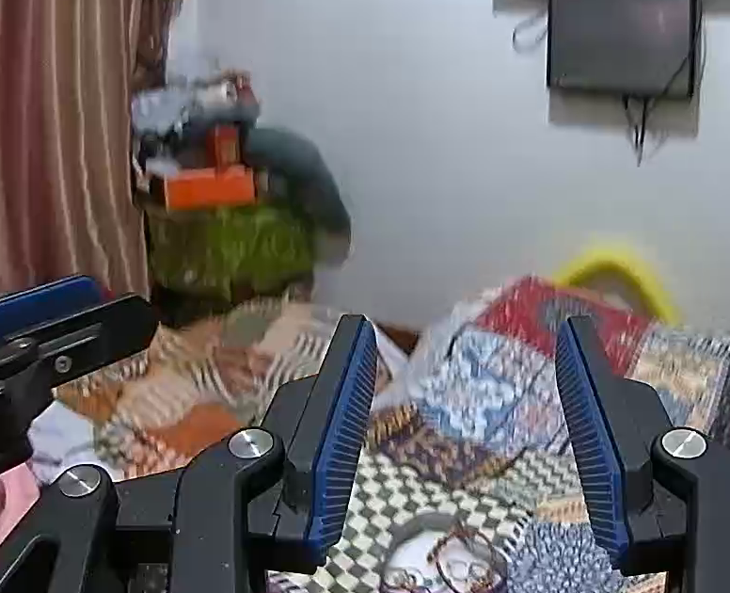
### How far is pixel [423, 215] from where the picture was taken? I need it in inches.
That's 72.4 in.

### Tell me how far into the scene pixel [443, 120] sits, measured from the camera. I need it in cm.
The camera is 169.5 cm from pixel [443, 120].

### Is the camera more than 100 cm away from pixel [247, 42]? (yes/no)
Yes

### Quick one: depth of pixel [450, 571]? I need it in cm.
43.8 cm.

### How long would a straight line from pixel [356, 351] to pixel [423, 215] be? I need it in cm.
Just about 175.8 cm.

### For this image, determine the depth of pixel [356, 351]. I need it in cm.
The depth is 11.3 cm.

